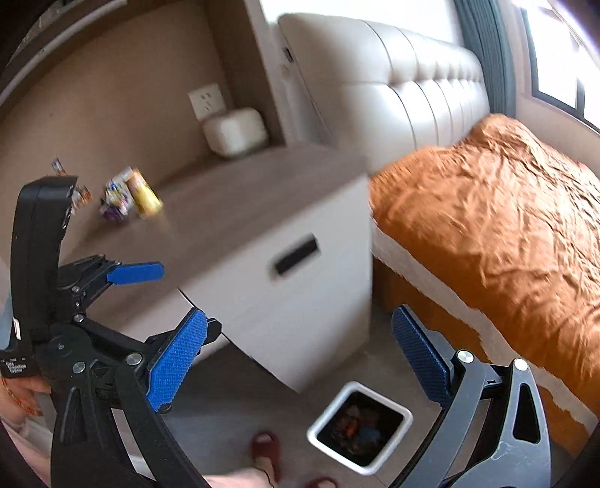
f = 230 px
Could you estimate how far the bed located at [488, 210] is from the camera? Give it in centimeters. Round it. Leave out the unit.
53
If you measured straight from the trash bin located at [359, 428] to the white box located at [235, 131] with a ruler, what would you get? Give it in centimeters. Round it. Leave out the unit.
94
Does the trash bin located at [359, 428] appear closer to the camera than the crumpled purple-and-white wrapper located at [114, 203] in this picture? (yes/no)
no
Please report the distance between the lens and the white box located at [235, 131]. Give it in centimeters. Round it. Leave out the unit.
43
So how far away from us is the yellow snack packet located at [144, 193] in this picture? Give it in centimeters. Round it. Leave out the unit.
36
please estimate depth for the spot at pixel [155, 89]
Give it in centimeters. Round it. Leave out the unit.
39
